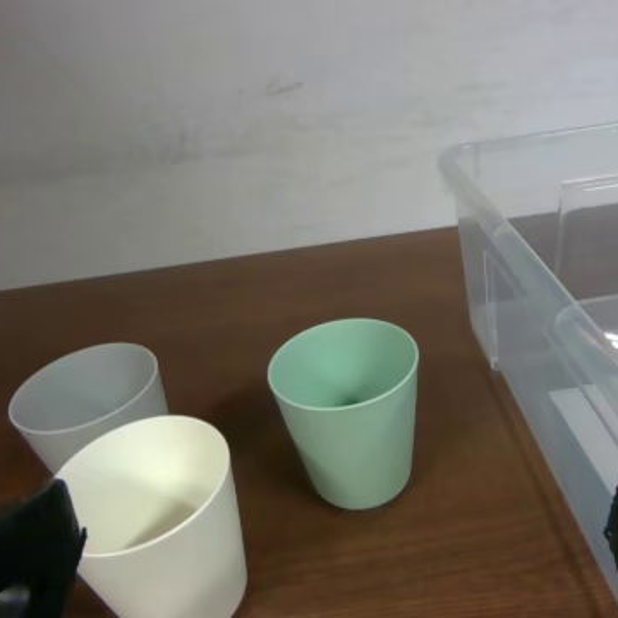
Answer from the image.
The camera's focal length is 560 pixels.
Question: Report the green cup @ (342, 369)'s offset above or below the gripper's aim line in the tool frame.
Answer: down 103 mm

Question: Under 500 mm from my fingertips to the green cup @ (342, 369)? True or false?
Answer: true

